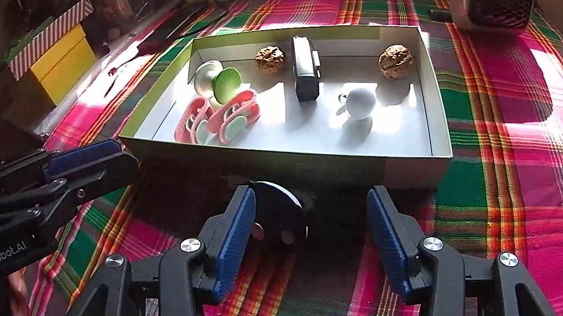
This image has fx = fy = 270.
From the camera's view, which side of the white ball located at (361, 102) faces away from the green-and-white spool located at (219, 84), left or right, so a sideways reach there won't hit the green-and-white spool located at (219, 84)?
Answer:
right
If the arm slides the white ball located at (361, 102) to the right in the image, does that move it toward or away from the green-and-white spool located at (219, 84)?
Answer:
away from
